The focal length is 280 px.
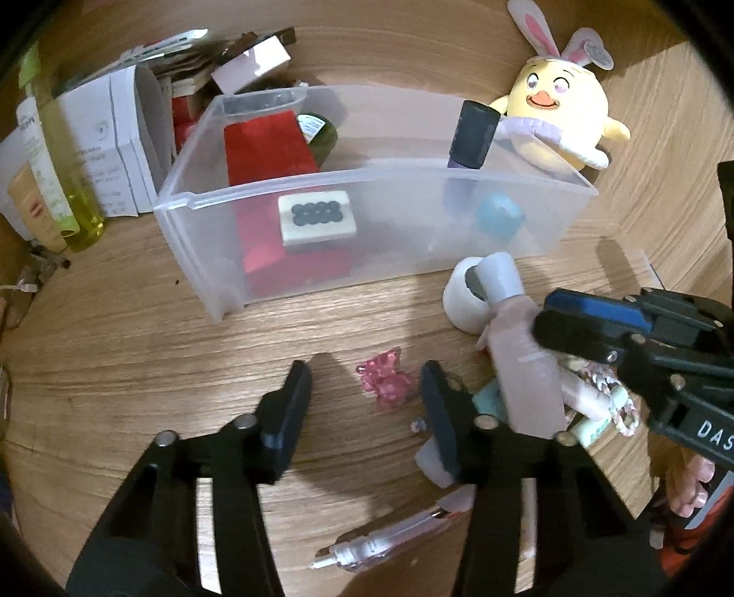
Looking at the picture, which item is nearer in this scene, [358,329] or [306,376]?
[306,376]

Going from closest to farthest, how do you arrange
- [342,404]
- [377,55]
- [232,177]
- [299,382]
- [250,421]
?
[250,421]
[299,382]
[342,404]
[232,177]
[377,55]

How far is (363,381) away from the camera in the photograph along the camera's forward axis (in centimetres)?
12.9

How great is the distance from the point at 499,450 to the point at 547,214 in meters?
0.154

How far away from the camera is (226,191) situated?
84 mm

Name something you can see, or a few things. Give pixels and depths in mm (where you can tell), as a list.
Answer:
- dark bottle [473, 133]: 149 mm
- clear plastic bin [321, 184]
- yellow chick plush [564, 110]: 220 mm
- pale pink tube [528, 368]: 102 mm
- white tape roll [464, 299]: 134 mm
- red box [266, 147]: 156 mm

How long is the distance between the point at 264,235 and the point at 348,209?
3.6cm

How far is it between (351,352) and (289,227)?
67 millimetres

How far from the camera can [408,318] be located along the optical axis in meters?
0.153

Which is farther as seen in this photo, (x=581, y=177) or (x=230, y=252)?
(x=581, y=177)

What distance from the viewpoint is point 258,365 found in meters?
0.128

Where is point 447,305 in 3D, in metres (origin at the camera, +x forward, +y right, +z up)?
(0.150, 0.044, -0.004)

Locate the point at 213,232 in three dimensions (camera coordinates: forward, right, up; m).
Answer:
(0.094, -0.058, 0.024)

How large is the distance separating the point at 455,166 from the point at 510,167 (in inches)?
3.62

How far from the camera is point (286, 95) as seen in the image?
6.95 inches

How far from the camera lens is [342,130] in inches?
8.64

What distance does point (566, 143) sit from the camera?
0.227 m

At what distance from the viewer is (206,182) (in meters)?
0.117
